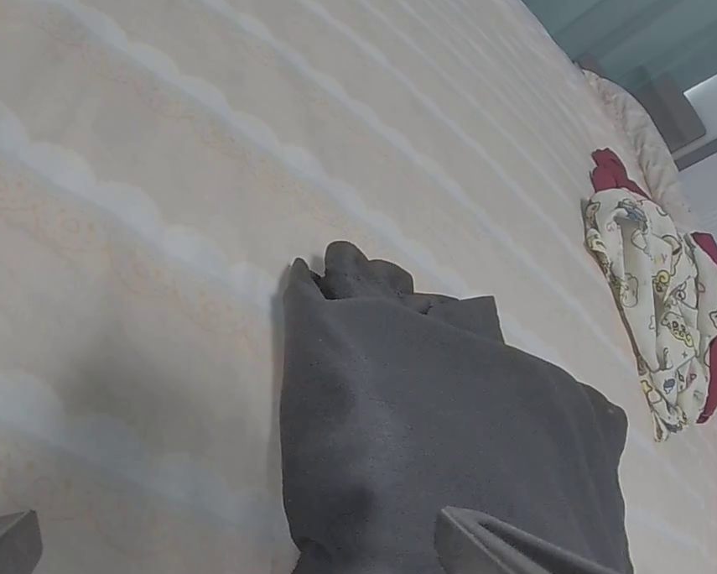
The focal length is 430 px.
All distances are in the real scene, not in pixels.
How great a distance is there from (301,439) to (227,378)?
0.109 feet

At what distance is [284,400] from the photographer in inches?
5.90

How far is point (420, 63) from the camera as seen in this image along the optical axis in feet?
1.201

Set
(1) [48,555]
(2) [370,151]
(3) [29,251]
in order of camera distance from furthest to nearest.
1. (2) [370,151]
2. (3) [29,251]
3. (1) [48,555]

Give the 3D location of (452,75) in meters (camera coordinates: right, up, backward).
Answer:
(0.097, 0.200, -0.406)

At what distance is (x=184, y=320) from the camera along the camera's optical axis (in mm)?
140

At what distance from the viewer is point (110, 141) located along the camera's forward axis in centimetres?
14.3

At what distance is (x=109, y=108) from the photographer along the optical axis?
0.147 meters

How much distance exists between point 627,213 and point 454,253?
33.7 centimetres

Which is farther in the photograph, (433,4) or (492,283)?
(433,4)

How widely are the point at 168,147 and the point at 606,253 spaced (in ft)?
1.587

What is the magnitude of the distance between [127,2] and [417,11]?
1.125ft

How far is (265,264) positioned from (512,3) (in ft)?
3.485

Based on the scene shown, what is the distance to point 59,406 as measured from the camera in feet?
0.331

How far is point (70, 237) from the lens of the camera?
121 mm

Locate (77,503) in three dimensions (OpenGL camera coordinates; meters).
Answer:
(-0.075, -0.061, -0.094)

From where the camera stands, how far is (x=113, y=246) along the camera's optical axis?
13.1 centimetres

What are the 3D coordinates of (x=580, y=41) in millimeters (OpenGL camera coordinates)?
(847, 871, -1457)

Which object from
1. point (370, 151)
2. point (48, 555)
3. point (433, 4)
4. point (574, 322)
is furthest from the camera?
point (433, 4)

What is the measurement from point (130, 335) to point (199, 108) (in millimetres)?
111

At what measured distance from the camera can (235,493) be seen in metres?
0.130

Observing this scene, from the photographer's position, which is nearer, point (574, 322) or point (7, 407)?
point (7, 407)

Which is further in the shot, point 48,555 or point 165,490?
point 165,490
